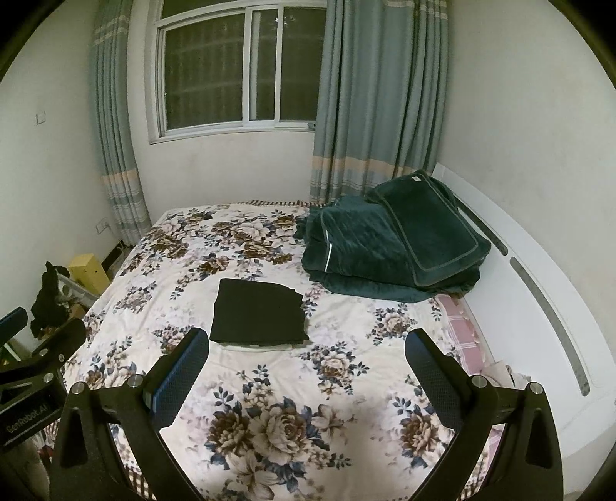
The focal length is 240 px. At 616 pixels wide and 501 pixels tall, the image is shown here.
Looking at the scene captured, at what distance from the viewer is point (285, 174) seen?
1469mm

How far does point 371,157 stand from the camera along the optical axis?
4.376ft

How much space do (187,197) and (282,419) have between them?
1.593 metres

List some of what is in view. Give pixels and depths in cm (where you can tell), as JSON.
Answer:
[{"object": "white headboard", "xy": [539, 293]}, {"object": "green blanket", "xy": [392, 246], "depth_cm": 85.9}, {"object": "black garment", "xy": [258, 313], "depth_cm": 74.0}, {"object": "floral bedspread", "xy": [346, 347], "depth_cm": 69.9}]

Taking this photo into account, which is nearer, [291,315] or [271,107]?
[291,315]

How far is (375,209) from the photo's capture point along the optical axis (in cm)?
98.2

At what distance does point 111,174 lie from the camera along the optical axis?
1.264m

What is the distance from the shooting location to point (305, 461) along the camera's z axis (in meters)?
0.415

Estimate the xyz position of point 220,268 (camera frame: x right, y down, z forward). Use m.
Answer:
(-0.347, 0.036, 0.954)

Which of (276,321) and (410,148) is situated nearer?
(276,321)

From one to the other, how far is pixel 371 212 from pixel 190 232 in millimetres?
903

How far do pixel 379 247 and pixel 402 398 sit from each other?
542 mm

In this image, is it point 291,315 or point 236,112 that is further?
point 236,112

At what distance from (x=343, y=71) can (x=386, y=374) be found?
142.4 cm

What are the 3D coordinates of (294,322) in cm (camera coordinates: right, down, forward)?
(-2.8, 19.6, 72.4)

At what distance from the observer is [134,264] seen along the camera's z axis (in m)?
0.947

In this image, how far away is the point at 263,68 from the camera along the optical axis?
44.26 inches

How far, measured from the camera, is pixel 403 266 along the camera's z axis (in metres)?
0.826
